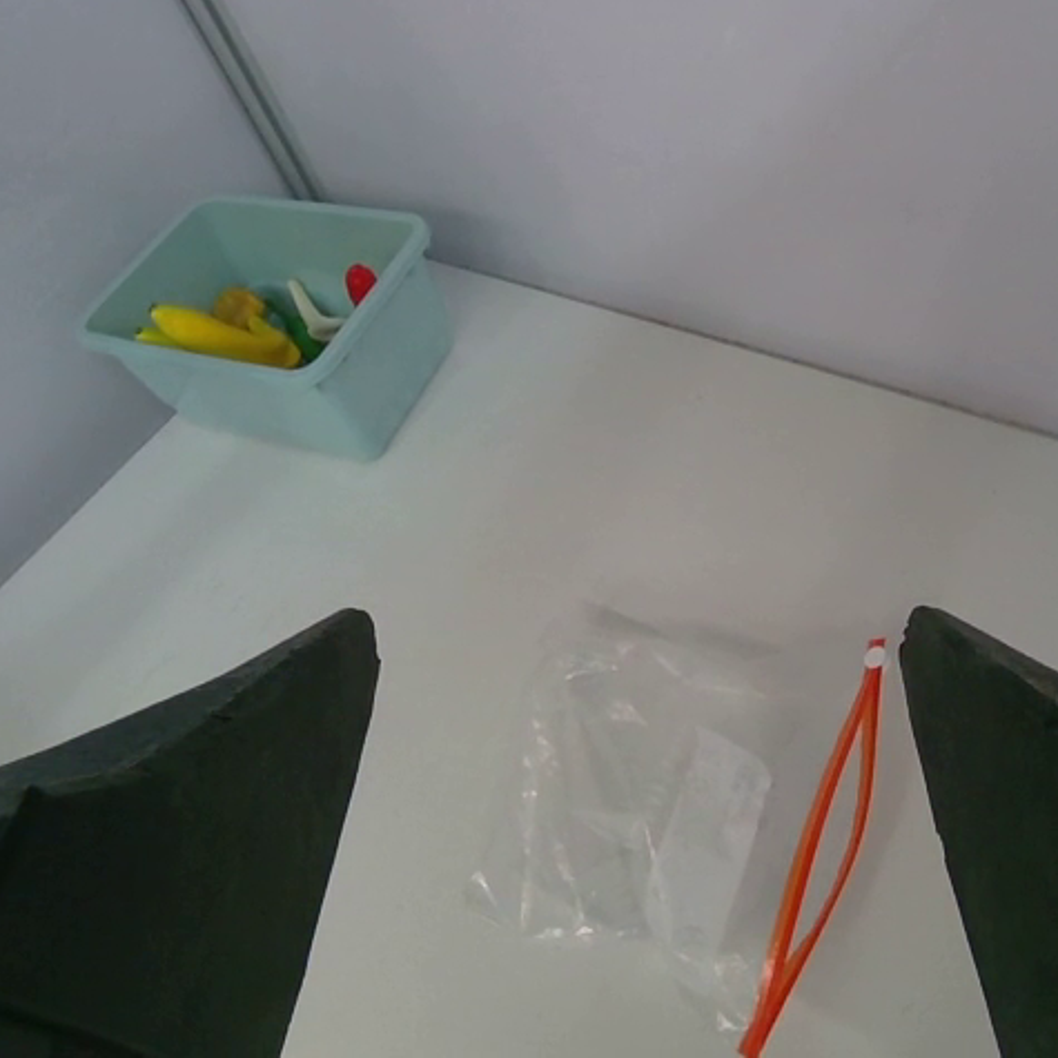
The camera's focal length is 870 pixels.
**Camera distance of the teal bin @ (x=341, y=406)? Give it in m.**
0.749 m

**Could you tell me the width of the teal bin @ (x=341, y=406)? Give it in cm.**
31.2 cm

